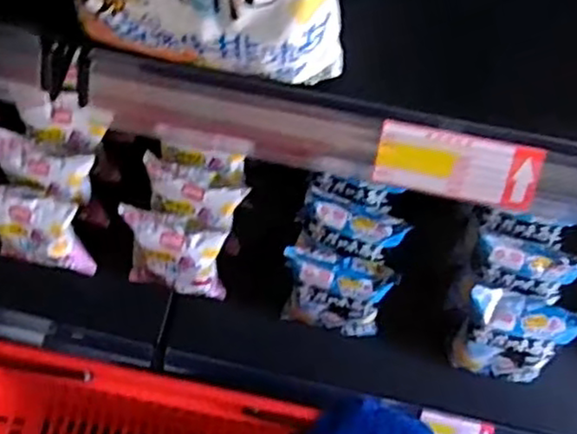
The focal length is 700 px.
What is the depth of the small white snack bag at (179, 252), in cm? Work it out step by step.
Edge pixels: (118, 211), (226, 238)
True size ≈ 14.5 cm
Size in the image = √((226 − 118)² + (238 − 211)²) = 111 px
Depth = focal length × true size ÷ size in the image = 700 × 14.5 ÷ 111 = 91.4 cm
